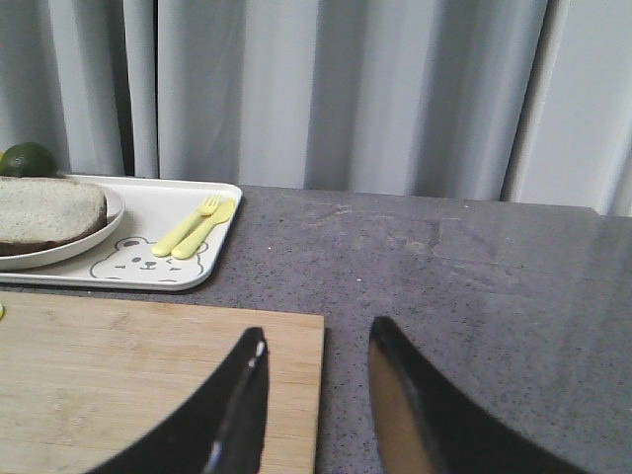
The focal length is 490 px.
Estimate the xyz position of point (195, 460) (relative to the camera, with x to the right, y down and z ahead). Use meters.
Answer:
(-0.015, 0.031, 0.064)

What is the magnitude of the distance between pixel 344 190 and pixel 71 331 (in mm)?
463

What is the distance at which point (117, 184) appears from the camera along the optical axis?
0.703 metres

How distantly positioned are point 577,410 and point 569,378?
3.5 centimetres

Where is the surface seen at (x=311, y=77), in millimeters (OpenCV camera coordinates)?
(-2, -209, 686)

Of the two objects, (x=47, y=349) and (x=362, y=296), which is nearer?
(x=47, y=349)

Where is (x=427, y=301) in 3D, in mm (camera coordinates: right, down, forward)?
(115, 76, 491)

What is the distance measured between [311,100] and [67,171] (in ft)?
1.290

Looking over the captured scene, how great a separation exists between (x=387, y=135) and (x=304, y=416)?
19.03 inches

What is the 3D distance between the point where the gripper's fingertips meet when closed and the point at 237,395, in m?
0.038

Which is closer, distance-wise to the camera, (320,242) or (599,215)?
(320,242)

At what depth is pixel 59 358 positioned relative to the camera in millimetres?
372

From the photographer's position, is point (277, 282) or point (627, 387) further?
point (277, 282)

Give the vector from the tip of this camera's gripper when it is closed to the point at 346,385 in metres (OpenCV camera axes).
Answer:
(0.023, 0.093, 0.264)

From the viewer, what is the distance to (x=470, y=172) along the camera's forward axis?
736mm

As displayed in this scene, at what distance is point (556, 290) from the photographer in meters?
0.521

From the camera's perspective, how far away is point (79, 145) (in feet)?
2.476

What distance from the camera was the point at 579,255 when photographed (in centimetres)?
59.6

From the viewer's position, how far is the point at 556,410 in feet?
1.219

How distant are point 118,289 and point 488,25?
564 mm

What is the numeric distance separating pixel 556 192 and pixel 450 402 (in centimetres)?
72.7

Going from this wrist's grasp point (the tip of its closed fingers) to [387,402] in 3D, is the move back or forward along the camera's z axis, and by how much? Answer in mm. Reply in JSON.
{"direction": "back", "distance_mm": 25}

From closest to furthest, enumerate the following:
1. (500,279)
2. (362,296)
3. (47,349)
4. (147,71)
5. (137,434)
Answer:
(137,434) < (47,349) < (362,296) < (500,279) < (147,71)

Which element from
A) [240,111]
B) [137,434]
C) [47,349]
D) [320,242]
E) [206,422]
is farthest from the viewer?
[240,111]

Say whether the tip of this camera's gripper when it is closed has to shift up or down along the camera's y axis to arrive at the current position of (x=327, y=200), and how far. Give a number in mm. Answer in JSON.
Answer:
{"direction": "up", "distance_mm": 68}

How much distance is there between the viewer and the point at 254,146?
2.474ft

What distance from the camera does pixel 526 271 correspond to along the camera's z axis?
556mm
